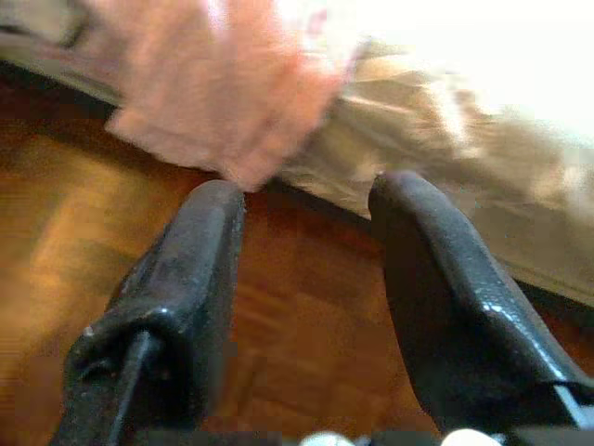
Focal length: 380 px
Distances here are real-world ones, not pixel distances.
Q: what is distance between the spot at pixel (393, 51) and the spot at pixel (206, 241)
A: 31.5 centimeters
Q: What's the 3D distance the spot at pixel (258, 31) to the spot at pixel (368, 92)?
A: 10.8 centimeters
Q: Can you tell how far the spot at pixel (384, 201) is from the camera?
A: 8.8 centimeters
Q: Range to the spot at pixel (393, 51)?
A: 32.1 centimeters
